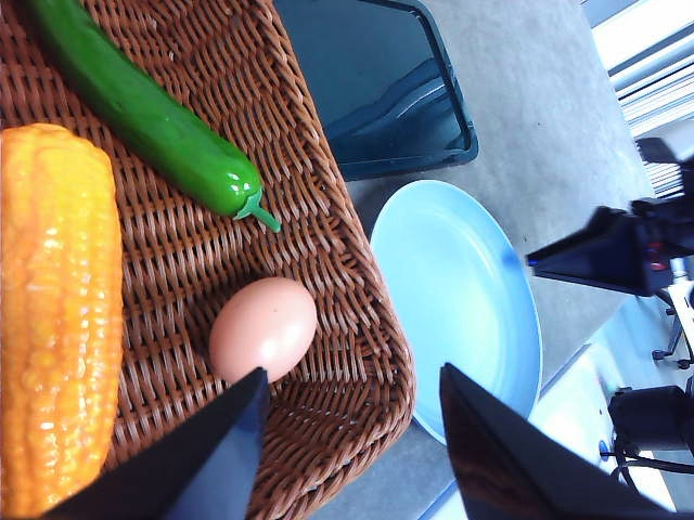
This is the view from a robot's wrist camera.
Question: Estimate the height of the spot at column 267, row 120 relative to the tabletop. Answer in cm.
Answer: 4.6 cm

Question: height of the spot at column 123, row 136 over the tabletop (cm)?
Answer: 2.3 cm

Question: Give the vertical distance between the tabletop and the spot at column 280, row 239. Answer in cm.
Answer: 3.1 cm

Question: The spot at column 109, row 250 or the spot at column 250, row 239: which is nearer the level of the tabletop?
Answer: The spot at column 250, row 239

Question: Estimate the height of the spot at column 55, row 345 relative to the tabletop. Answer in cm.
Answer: 5.7 cm

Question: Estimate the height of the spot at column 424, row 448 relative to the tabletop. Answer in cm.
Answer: 0.0 cm

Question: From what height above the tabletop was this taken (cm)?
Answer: 23.7 cm

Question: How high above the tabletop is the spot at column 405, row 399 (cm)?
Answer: 6.4 cm

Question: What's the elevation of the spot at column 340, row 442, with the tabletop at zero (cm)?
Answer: 5.6 cm

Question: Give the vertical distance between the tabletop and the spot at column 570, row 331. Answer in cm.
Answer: 0.0 cm

